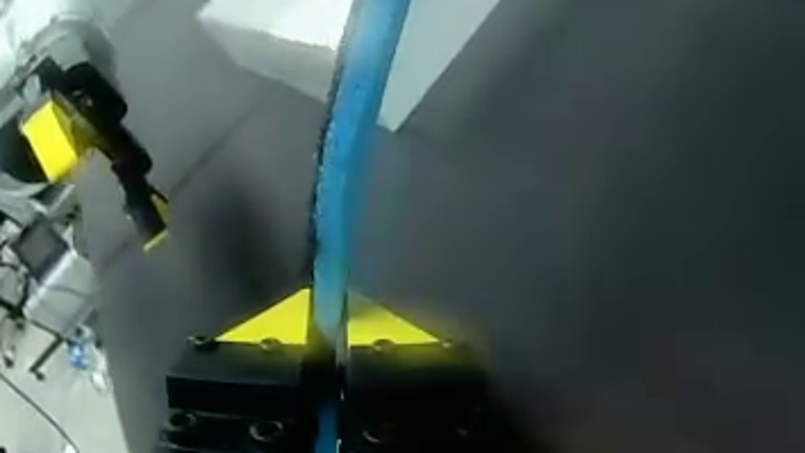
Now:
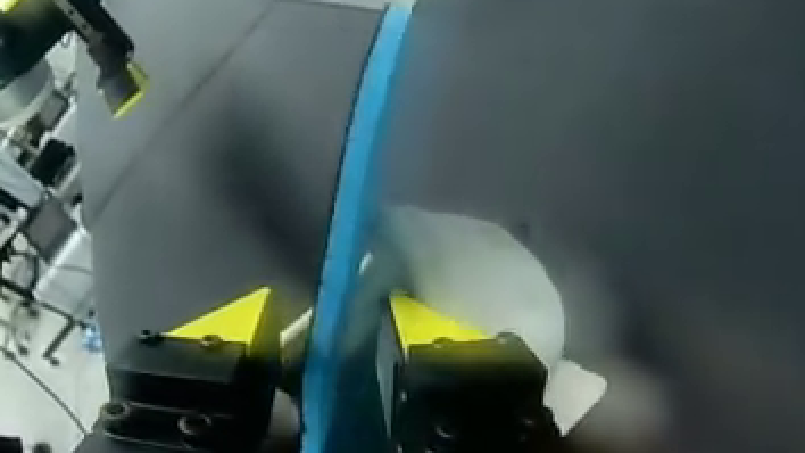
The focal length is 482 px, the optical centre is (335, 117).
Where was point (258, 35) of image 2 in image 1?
[255, 120]
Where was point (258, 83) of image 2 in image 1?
[254, 174]
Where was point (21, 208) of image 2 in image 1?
[10, 223]
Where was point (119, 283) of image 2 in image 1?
[126, 345]
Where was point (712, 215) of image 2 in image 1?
[624, 367]
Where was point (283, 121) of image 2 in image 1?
[277, 221]
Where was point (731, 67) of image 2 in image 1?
[669, 235]
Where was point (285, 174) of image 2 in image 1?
[278, 274]
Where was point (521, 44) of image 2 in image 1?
[491, 186]
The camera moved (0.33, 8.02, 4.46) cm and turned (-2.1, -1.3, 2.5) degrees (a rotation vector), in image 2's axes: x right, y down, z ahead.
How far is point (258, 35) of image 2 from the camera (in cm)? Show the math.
Same point in image 1: (255, 120)
Lens distortion: small
Corrected for the turn = (255, 120) rotated by (2.1, 1.3, -2.5) degrees = (266, 106)
Parallax in y = 106 − 35 = 71 px
Pixels from centre = 106 − 117 = -11 px
Depth = (focal length × move down − pixels from centre × move ahead) / parallax = (482 × 8.02 − (-11) × 4.46) / 71 = (3865.64 − (-49.06)) / 71 = 3914.7 / 71 = 55.1 cm
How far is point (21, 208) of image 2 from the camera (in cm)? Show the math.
Same point in image 1: (10, 223)
Lens distortion: too large to triangulate
Depth ≈ 188.3 cm
